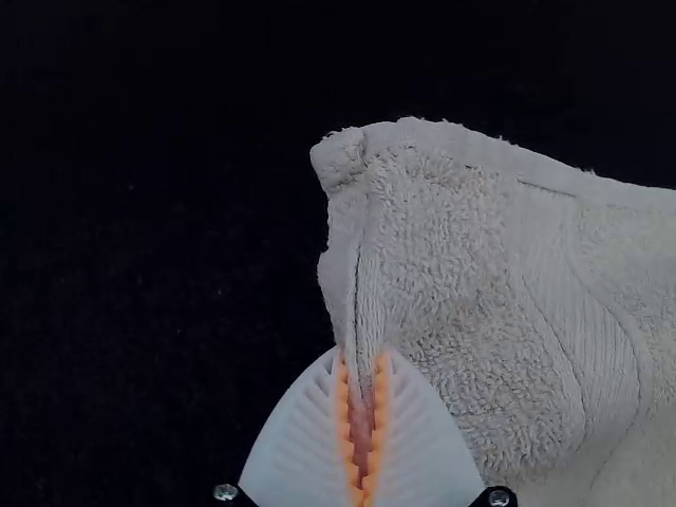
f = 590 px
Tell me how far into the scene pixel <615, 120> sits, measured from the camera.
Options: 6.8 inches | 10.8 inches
10.8 inches
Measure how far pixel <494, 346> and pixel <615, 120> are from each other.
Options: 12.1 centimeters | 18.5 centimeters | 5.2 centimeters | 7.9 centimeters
18.5 centimeters
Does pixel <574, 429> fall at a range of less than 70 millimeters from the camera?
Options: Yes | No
No
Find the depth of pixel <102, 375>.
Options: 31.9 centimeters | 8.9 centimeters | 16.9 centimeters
16.9 centimeters
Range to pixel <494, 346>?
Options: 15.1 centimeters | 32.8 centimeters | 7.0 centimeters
15.1 centimeters
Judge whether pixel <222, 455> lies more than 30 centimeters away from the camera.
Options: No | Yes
No
